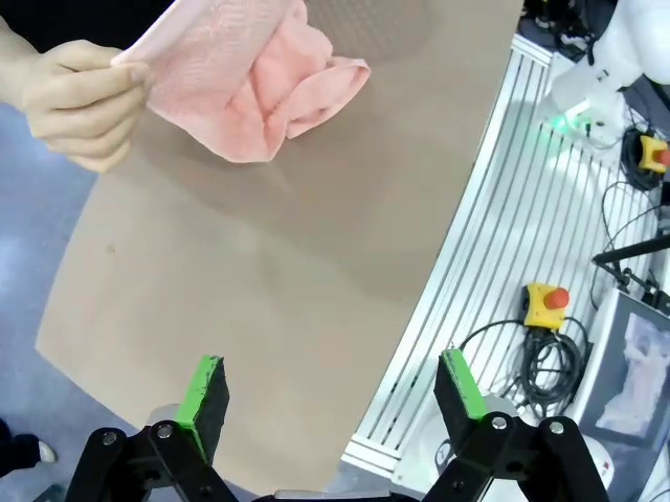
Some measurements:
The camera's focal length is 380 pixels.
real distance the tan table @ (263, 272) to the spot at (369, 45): 17.7 in
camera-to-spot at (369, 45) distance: 24.5 in
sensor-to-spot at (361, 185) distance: 23.2 in
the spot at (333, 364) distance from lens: 21.9 in
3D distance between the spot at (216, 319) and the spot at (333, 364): 7.6 in
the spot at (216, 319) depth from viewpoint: 22.3 in
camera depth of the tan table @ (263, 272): 22.7 in
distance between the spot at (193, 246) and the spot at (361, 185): 11.3 in
